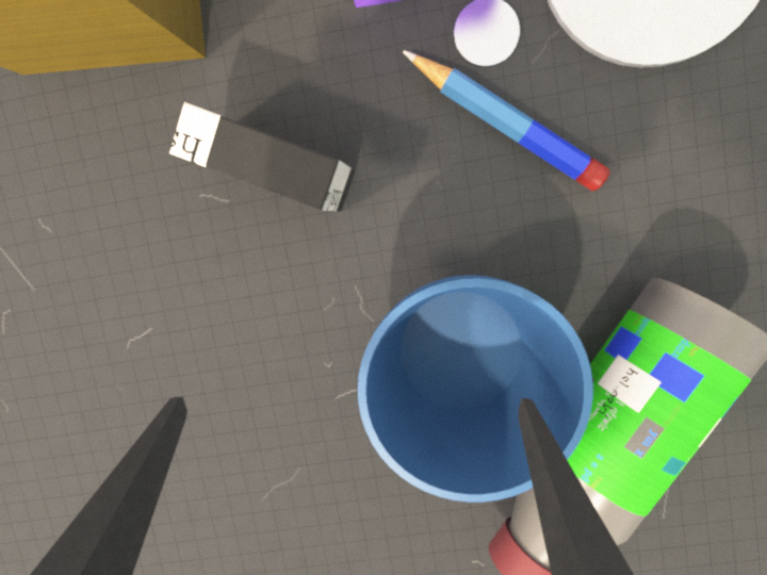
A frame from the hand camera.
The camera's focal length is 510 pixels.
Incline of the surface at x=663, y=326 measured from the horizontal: 52 deg
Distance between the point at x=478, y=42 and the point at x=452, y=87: 0.023 metres
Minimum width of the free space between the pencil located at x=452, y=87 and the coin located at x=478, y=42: 0.007 metres
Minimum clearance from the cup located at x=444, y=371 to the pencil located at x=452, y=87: 0.052 metres
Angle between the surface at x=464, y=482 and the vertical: 2 deg
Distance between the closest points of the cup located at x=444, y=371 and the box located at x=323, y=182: 0.041 metres
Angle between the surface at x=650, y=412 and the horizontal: 20 deg
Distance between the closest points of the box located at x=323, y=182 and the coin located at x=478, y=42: 0.062 metres
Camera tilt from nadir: 9 deg
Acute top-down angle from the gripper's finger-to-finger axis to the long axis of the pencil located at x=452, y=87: 33 deg
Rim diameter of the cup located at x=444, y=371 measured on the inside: 0.070 metres
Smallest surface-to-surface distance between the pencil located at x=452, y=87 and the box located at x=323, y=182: 0.046 metres
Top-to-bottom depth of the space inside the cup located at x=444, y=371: 0.053 metres
